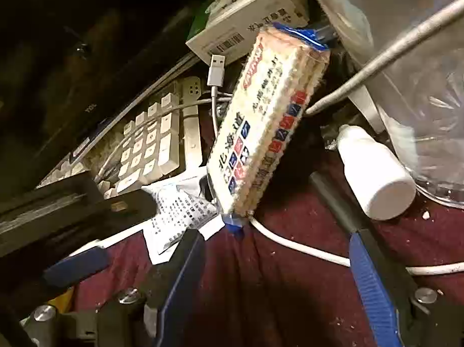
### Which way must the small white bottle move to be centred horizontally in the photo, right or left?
left

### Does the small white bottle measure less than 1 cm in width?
no

